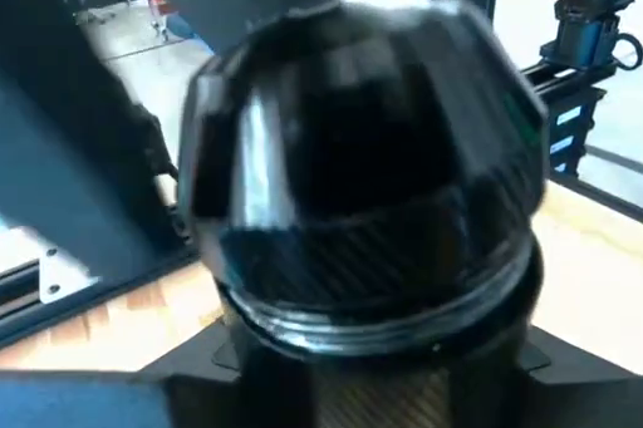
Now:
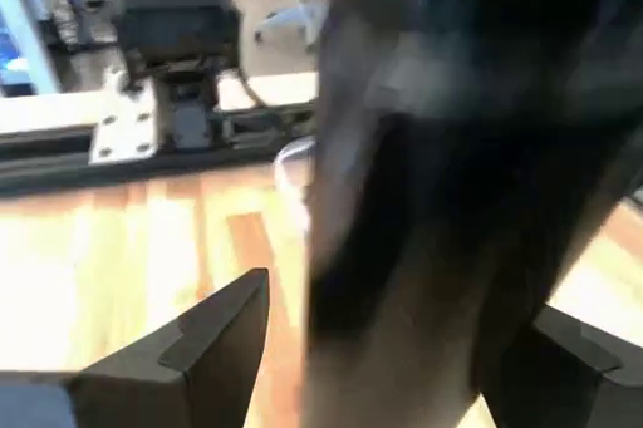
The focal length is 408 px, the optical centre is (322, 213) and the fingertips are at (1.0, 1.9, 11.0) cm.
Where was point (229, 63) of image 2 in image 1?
[157, 165]
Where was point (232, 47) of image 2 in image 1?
[154, 150]
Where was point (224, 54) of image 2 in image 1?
[149, 159]
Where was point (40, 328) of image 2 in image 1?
out of view
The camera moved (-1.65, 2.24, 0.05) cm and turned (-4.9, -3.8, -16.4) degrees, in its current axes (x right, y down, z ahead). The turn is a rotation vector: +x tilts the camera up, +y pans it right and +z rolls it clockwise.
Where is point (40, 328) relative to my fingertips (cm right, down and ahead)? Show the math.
In image 1: out of view, so can't triangulate
Depth: about 24.2 cm
Right of the camera: about -16.9 cm
Down from the camera: about 6.9 cm
Offset = (right, down, depth) - fingertips = (-16.9, 6.9, 24.2) - (1.0, 1.9, 11.0) = (-17.9, 5.0, 13.2) cm
Between the fingers? no
